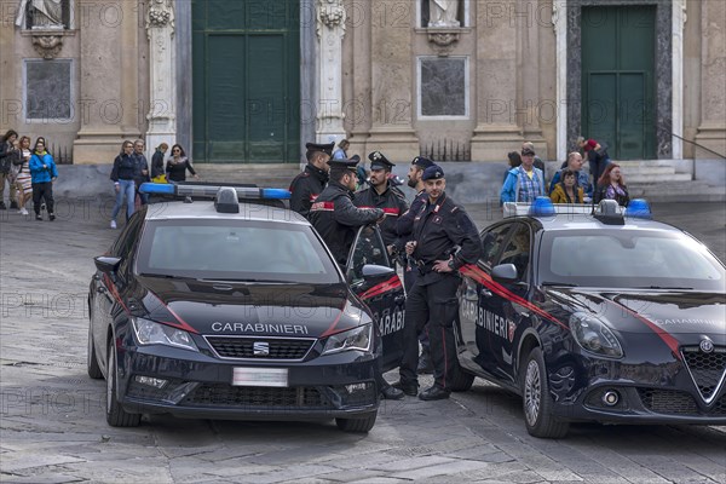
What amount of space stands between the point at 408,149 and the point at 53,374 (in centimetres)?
1673

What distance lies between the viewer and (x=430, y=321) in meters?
12.4

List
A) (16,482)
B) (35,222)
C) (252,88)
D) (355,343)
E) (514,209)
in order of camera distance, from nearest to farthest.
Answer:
(16,482), (355,343), (514,209), (35,222), (252,88)

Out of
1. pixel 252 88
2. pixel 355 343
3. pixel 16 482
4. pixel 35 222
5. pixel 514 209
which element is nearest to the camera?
pixel 16 482

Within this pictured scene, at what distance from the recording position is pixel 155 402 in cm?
980

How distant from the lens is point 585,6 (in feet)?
97.7

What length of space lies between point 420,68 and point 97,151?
237 inches

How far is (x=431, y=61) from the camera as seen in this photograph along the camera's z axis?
29.2 metres

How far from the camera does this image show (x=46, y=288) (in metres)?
18.8

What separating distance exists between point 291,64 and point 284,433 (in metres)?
20.1

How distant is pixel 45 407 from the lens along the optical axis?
1114 cm

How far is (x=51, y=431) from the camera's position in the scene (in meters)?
10.2

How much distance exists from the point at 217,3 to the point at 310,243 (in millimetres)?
19060

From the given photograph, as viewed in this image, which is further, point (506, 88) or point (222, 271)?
point (506, 88)

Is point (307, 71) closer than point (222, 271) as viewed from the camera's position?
No

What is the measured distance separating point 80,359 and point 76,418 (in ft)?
9.74

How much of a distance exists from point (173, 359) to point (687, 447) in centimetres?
345

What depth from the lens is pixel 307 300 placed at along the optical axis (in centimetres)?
1042

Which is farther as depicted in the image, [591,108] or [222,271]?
[591,108]

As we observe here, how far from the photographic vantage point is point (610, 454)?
33.4 ft

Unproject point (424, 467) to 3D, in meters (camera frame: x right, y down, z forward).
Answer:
(0.36, 1.33, 9.43)

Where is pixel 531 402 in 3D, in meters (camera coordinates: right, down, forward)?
(1.14, 1.08, 10.80)

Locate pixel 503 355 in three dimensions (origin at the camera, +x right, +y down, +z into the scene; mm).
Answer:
(1020, 819, 11617)
